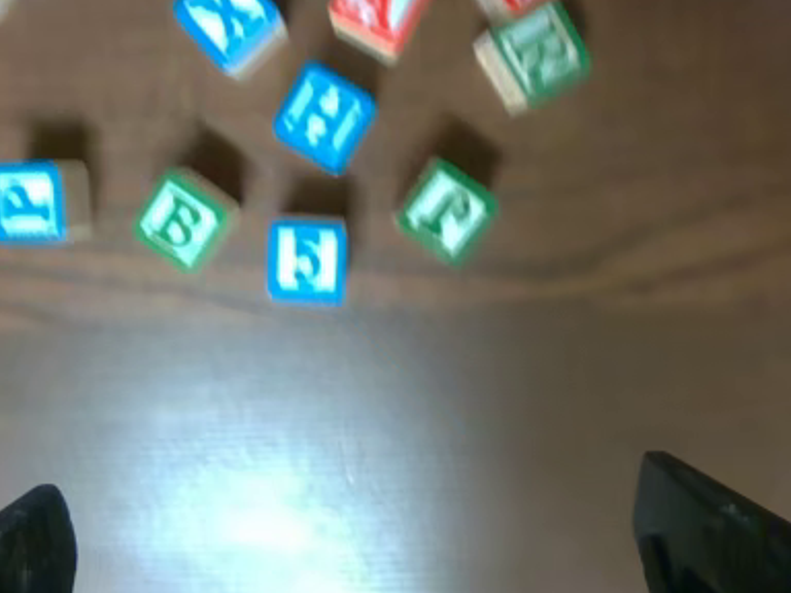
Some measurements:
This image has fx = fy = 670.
Question: The blue-topped block seen at [307, 241] is how far from the camera? Tell me briefly.
Answer: The depth is 26 centimetres.

Question: What's the left/right, up/down, in/out move that gets the jaws onto the red-faced block seen at [382, 1]? Tell me briefly.
Answer: Shift 2 centimetres right, 6 centimetres up and 19 centimetres forward.

Question: Looking at the image, how far left or right of the fingertips is the blue-topped block seen at [307, 241]? Tell me briefly.
Answer: Around 1 centimetre left.

